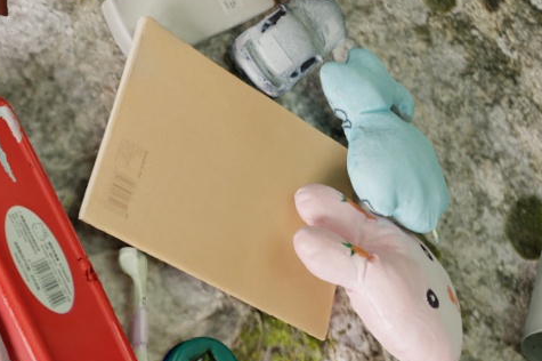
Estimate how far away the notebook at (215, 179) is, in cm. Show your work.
Opposite edges: (91, 171), (336, 293)
True size ≈ 18.7 cm
Size in pixels = √((336 - 91)² + (293 - 171)²) = 274 px
Focal length ≈ 1050 px
Depth = focal length · true size / size in pixels = 1050 · 18.7 / 274 = 71.7 cm
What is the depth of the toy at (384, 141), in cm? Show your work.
Opposite edges: (347, 50), (427, 234)
True size ≈ 14.9 cm
Size in pixels = √((427 - 347)² + (234 - 50)²) = 201 px
Depth = focal length · true size / size in pixels = 1050 · 14.9 / 201 = 77.8 cm
